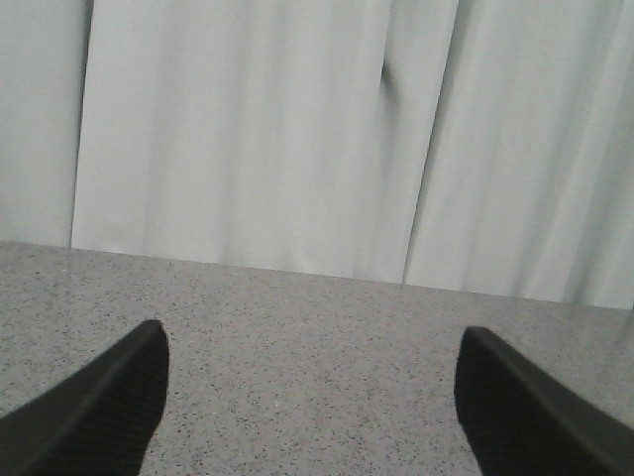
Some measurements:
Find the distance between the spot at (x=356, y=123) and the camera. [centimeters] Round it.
60 centimeters

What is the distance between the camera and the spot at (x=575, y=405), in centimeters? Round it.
8 centimeters

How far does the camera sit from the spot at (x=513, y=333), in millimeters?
604 millimeters

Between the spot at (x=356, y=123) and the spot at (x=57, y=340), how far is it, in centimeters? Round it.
39 centimeters

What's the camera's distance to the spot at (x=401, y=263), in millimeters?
679 millimeters

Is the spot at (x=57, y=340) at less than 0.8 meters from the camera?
Yes

